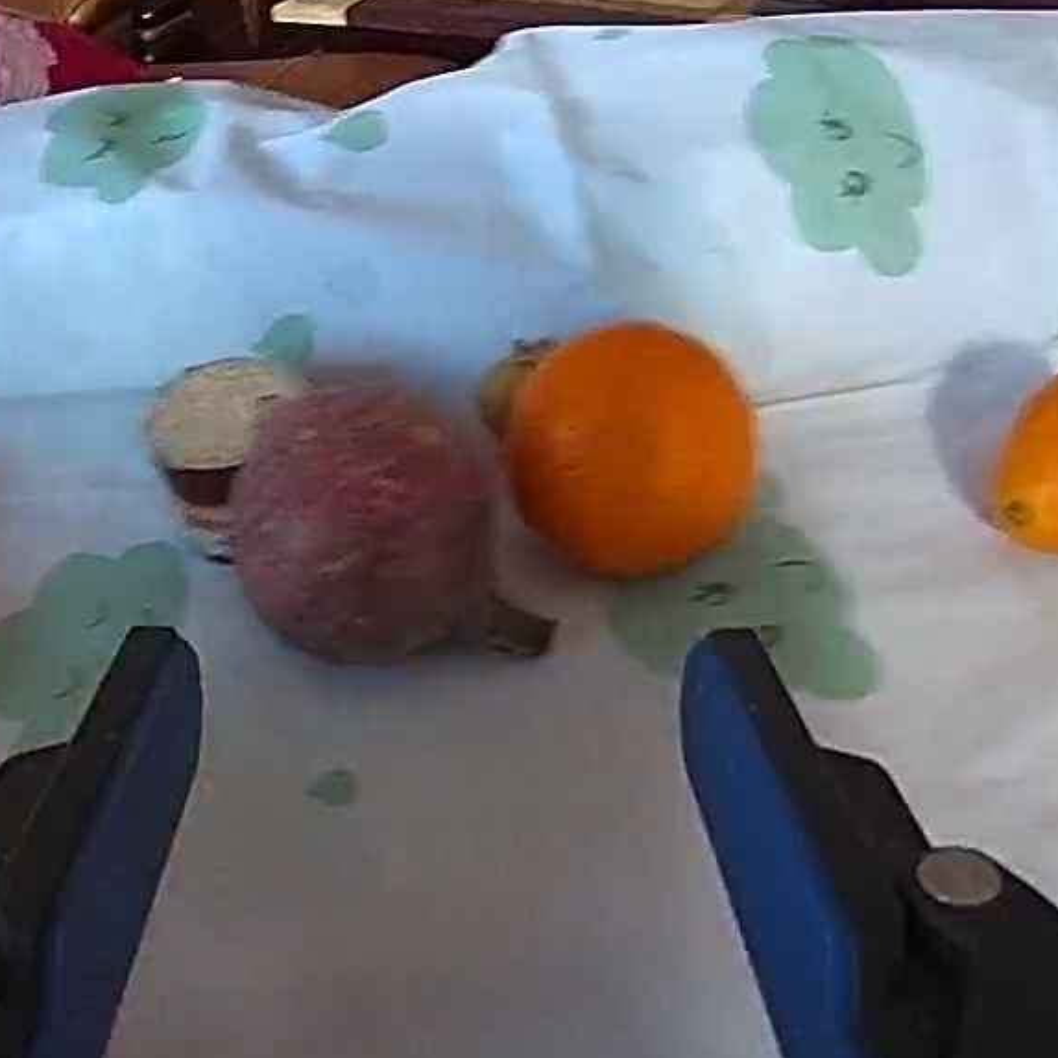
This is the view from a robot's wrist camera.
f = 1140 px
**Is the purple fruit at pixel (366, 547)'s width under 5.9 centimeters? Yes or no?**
Yes

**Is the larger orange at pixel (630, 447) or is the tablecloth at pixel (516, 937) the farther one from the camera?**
The larger orange

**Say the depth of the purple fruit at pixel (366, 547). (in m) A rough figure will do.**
~0.18 meters

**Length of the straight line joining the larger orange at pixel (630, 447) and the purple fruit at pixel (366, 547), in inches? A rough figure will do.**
~2 inches

